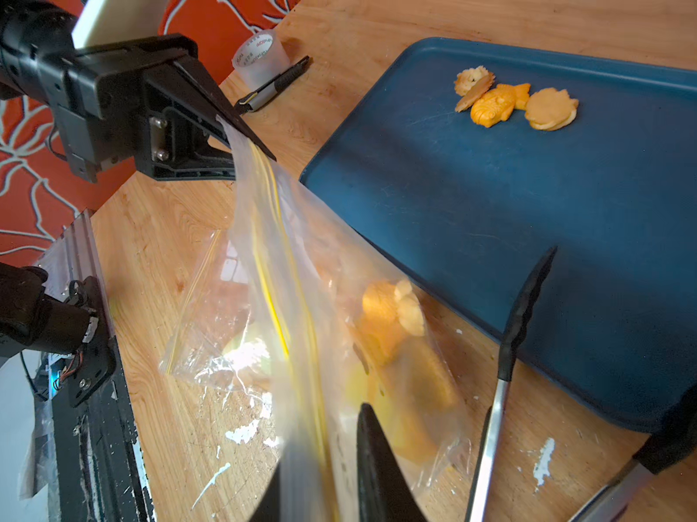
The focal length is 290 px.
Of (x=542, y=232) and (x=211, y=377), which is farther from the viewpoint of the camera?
(x=211, y=377)

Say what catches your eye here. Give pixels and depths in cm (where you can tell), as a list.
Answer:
- resealable bag (289, 279)
- blue tray (583, 235): 24.2 cm
- wooden table (163, 212): 48.4 cm

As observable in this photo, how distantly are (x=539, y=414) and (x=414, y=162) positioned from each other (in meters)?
0.244

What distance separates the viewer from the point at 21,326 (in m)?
0.321

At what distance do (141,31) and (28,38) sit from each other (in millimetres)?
62

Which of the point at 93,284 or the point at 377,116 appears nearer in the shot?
the point at 377,116

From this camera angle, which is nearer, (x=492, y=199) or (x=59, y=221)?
(x=492, y=199)

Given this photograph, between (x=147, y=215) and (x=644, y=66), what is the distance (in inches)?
26.25

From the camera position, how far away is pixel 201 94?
0.173 metres

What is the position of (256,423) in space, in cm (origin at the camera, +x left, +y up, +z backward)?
(8.9, -14.5, -28.1)

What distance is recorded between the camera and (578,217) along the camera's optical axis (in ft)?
0.818

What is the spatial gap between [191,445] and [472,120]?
1.437ft

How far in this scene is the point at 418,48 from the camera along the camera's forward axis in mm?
401

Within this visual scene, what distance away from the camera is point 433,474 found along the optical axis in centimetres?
21.0

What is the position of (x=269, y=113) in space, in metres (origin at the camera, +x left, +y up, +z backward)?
(0.134, 0.233, -0.484)

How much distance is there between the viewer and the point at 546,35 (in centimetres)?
34.0

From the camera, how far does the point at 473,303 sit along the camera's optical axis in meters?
0.252

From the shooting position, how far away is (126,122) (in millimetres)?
167
